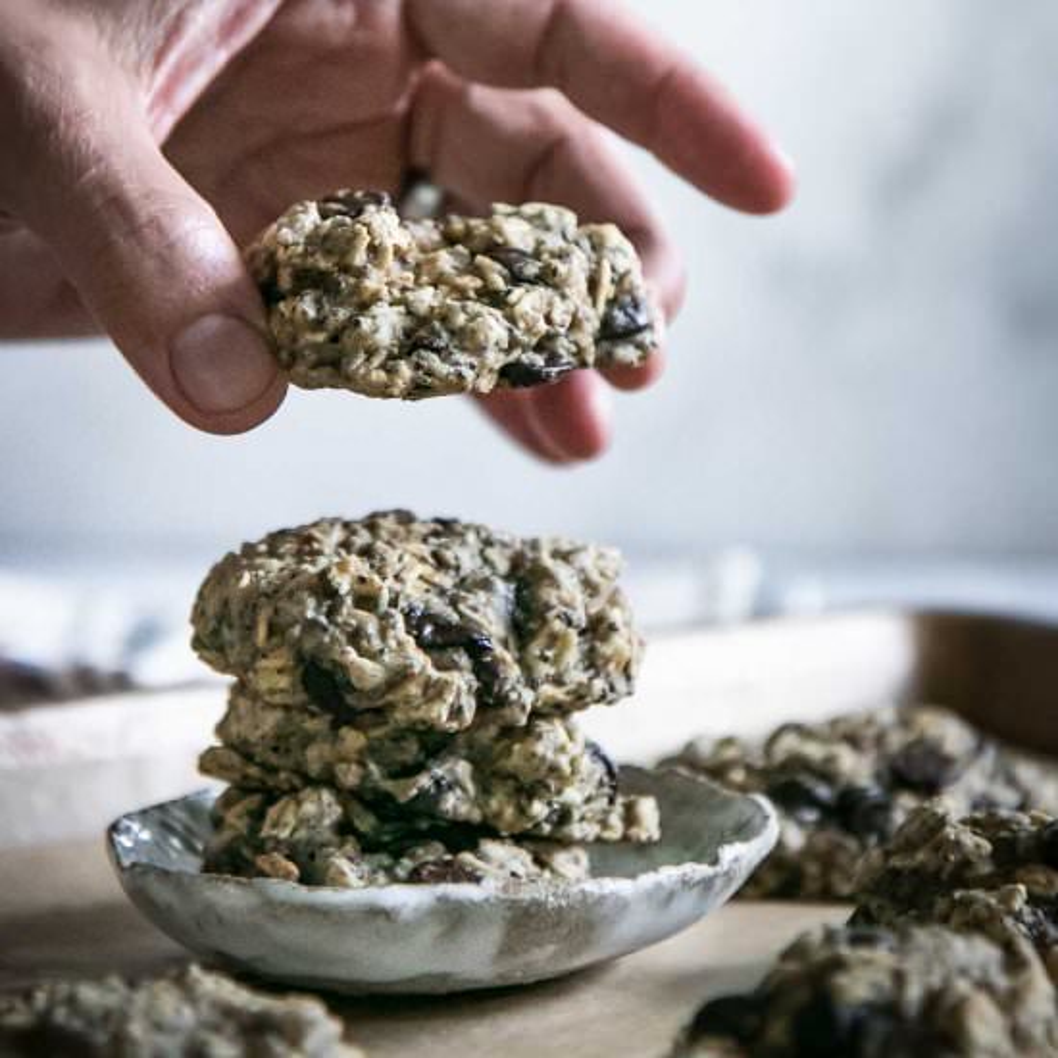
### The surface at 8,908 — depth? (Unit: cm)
54.0 centimetres

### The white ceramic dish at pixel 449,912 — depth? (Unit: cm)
45.1 centimetres

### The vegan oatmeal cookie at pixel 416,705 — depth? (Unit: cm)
46.7 centimetres

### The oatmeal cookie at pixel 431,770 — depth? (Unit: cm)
47.5 centimetres

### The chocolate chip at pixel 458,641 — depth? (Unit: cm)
47.2 centimetres

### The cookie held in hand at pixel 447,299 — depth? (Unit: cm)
46.6 centimetres

